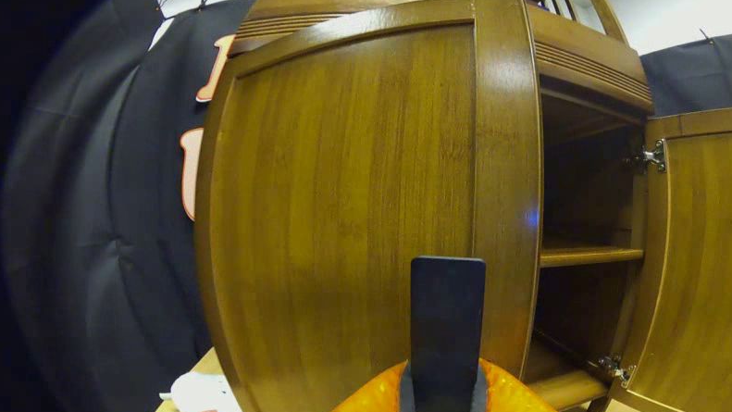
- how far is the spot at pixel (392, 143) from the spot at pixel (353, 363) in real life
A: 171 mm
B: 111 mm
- A
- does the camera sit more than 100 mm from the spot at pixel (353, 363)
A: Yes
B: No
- A
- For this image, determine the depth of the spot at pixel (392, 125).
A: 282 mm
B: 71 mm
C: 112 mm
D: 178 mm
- D
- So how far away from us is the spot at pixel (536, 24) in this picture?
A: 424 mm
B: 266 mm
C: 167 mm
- B
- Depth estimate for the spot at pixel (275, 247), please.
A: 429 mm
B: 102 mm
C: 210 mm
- C
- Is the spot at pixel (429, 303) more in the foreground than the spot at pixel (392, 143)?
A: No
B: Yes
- B
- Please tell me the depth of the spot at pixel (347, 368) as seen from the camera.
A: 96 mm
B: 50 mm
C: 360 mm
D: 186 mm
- D
